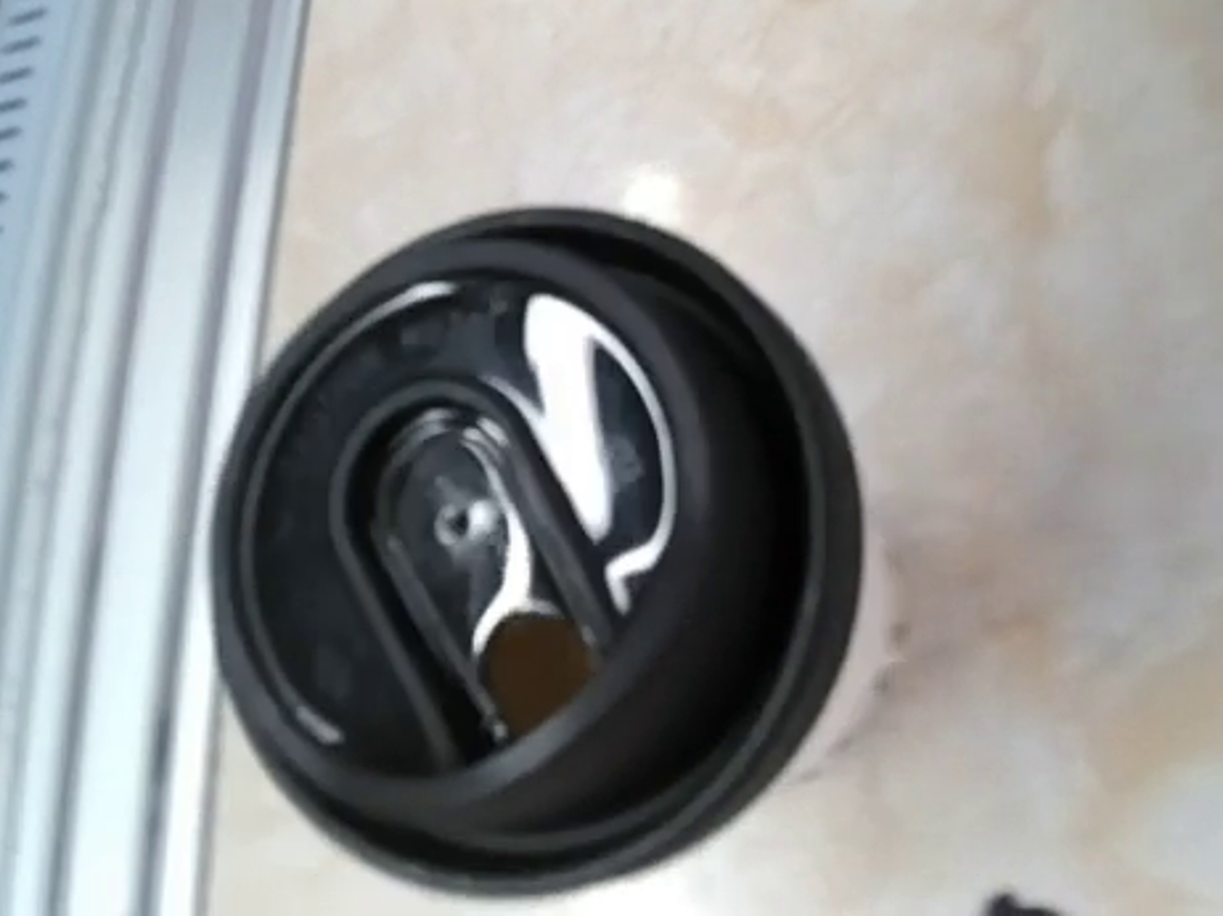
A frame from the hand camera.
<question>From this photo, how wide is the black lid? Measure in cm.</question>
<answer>~7.9 centimeters.</answer>
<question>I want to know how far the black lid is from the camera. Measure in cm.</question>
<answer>~15.4 centimeters.</answer>
